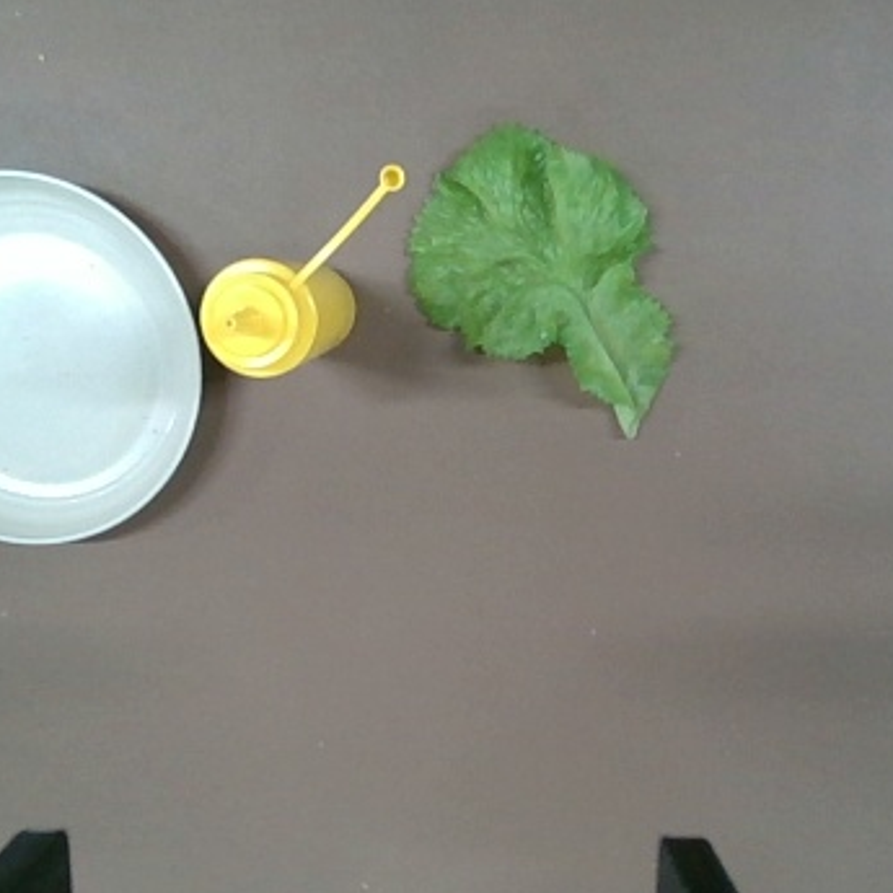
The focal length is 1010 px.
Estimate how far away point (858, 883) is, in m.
0.590
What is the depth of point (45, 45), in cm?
51.9
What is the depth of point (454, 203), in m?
0.516
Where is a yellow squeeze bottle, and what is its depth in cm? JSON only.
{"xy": [273, 317], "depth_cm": 39.0}
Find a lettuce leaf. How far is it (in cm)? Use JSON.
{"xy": [531, 231], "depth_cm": 51.3}
